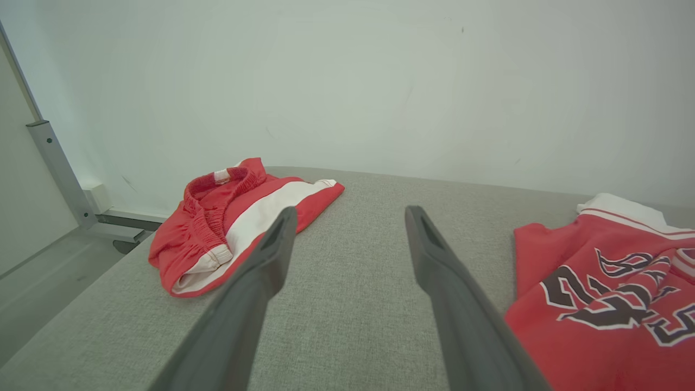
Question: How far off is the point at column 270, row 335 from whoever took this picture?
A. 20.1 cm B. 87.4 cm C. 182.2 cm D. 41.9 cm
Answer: A

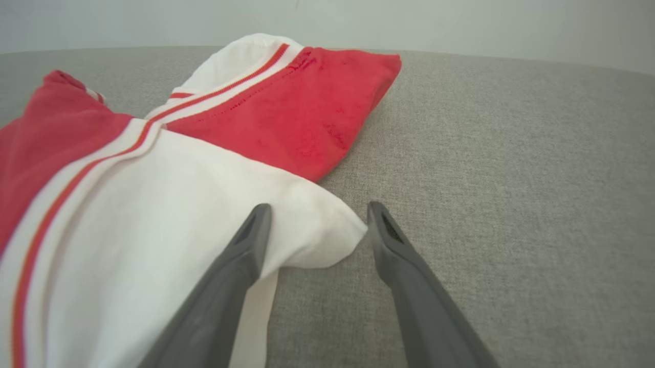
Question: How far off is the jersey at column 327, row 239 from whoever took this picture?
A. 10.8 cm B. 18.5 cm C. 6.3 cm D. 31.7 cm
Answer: A

